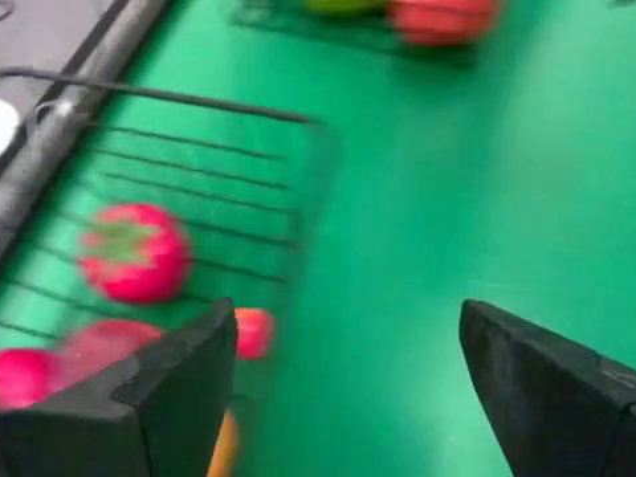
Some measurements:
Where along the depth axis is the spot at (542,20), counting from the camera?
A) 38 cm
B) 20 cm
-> A)
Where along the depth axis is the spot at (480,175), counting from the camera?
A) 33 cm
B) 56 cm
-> A)
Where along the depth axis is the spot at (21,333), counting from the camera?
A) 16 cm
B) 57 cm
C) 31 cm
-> C)
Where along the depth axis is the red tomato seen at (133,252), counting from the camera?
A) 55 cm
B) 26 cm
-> B)
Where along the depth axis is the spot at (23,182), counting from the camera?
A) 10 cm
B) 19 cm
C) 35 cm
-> C)
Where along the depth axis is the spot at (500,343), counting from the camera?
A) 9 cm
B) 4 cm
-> A)
